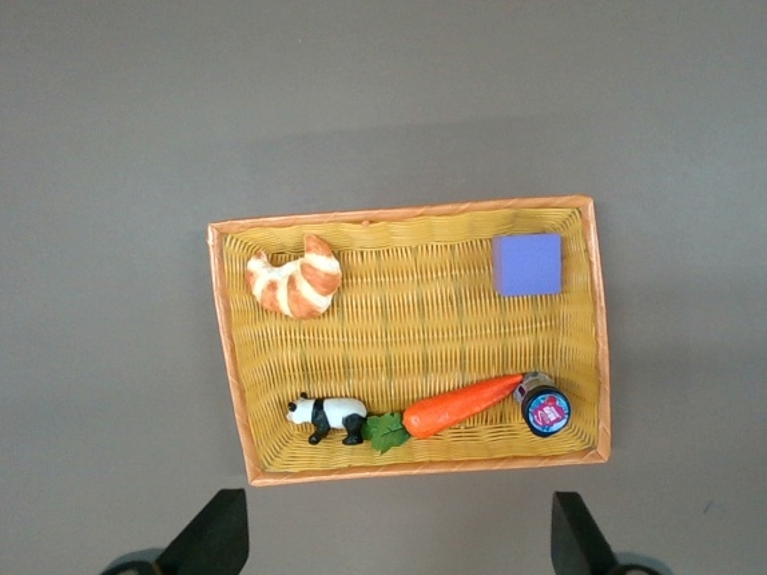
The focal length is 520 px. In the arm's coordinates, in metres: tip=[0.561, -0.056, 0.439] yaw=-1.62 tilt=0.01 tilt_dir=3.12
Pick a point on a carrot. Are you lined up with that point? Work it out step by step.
Carrot: pixel (444, 411)
Spot straight below the gripper: (423, 342)
Gap right in the picture ≈ 0.023 m
Gap up in the picture ≈ -0.075 m
Picture right, in the arm's axes = (cos(yaw), sin(yaw)) = (cos(-1.62), sin(-1.62)) = (-0.049, -0.999)
Picture up, in the arm's axes = (-sin(yaw), cos(yaw)) = (0.999, -0.049)
Move = gap right × picture right + gap up × picture up = 0.023 × (-0.049, -0.999) + (-0.075) × (0.999, -0.049) = (-0.076, -0.019) m
Goal = tip + move = (0.561, -0.056) + (-0.076, -0.019) = (0.485, -0.075) m
Distance to move = √((-0.076)² + (-0.019)²) = 0.078 m
Lined up (within 0.02 m)? 0.078 ≥ 0.02, so no
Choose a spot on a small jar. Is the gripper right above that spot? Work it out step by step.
Small jar: pixel (544, 404)
Spot straight below the gripper: (423, 342)
Gap right in the picture ≈ 0.123 m
Gap up in the picture ≈ -0.055 m
Picture right, in the arm's axes = (cos(yaw), sin(yaw)) = (cos(-1.62), sin(-1.62)) = (-0.049, -0.999)
Picture up, in the arm's axes = (-sin(yaw), cos(yaw)) = (0.999, -0.049)
Move = gap right × picture right + gap up × picture up = 0.123 × (-0.049, -0.999) + (-0.055) × (0.999, -0.049) = (-0.061, -0.120) m
Goal = tip + move = (0.561, -0.056) + (-0.061, -0.120) = (0.500, -0.176) m
Distance to move = √((-0.061)² + (-0.120)²) = 0.135 m
Lined up (within 0.02 m)? 0.135 ≥ 0.02, so no
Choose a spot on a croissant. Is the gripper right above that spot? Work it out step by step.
Croissant: pixel (298, 288)
Spot straight below the gripper: (423, 342)
Gap right in the picture ≈ -0.128 m
Gap up in the picture ≈ 0.067 m
Picture right, in the arm's axes = (cos(yaw), sin(yaw)) = (cos(-1.62), sin(-1.62)) = (-0.049, -0.999)
Picture up, in the arm's axes = (-sin(yaw), cos(yaw)) = (0.999, -0.049)
Move = gap right × picture right + gap up × picture up = -0.128 × (-0.049, -0.999) + 0.067 × (0.999, -0.049) = (0.073, 0.125) m
Goal = tip + move = (0.561, -0.056) + (0.073, 0.125) = (0.634, 0.069) m
Distance to move = √(0.073² + 0.125²) = 0.145 m
Lined up (within 0.02 m)? 0.145 ≥ 0.02, so no
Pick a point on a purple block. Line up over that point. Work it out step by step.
Purple block: pixel (527, 260)
Spot straight below the gripper: (423, 342)
Gap right in the picture ≈ 0.108 m
Gap up in the picture ≈ 0.090 m
Picture right, in the arm's axes = (cos(yaw), sin(yaw)) = (cos(-1.62), sin(-1.62)) = (-0.049, -0.999)
Picture up, in the arm's axes = (-sin(yaw), cos(yaw)) = (0.999, -0.049)
Move = gap right × picture right + gap up × picture up = 0.108 × (-0.049, -0.999) + 0.090 × (0.999, -0.049) = (0.085, -0.112) m
Goal = tip + move = (0.561, -0.056) + (0.085, -0.112) = (0.646, -0.168) m
Distance to move = √(0.085² + (-0.112)²) = 0.141 m
Lined up to begin with (within 0.02 m)? 0.141 ≥ 0.02, so no
